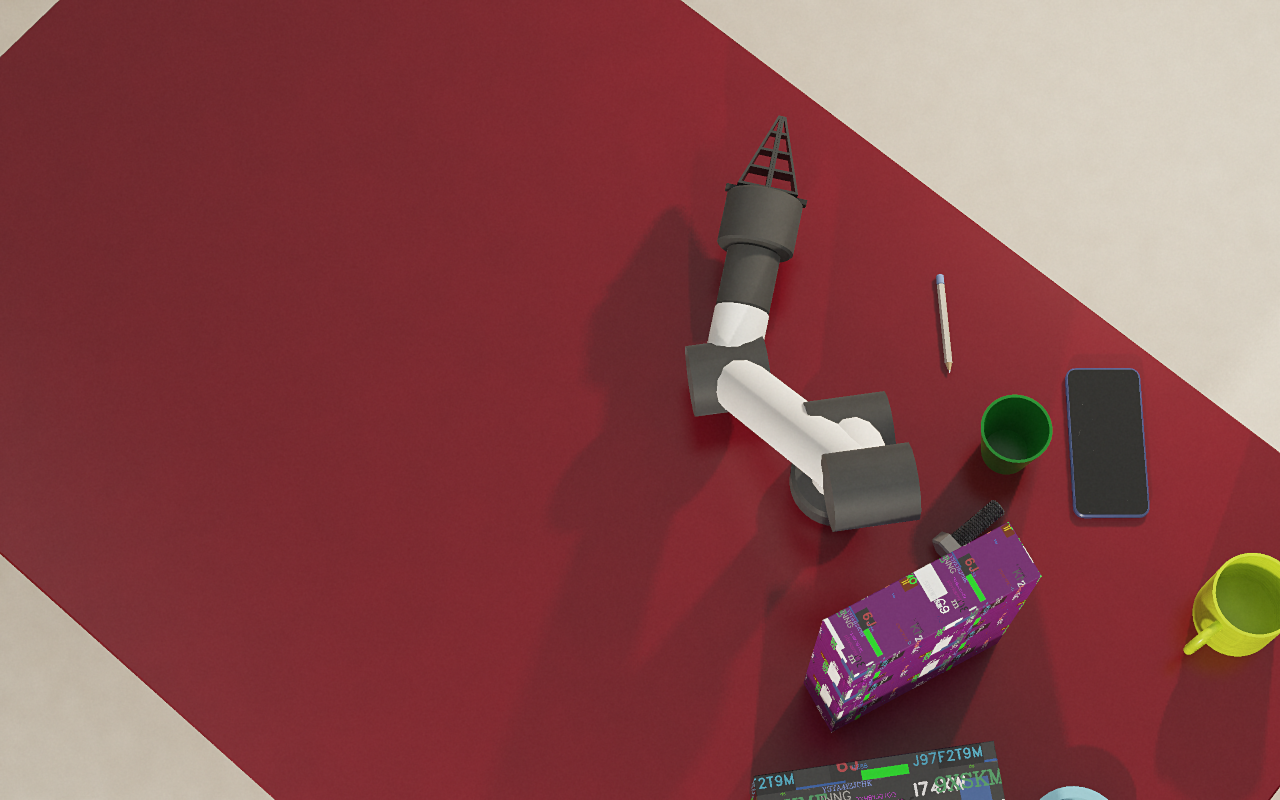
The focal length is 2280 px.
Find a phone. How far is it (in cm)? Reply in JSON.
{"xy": [1106, 443], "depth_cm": 235.6}
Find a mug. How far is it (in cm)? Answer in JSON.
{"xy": [1238, 606], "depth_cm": 230.5}
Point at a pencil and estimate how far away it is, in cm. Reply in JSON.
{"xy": [944, 321], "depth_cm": 240.1}
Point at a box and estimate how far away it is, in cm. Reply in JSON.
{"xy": [919, 626], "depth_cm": 201.7}
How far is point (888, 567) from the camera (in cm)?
232.5
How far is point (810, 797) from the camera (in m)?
2.154
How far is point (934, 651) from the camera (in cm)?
212.0
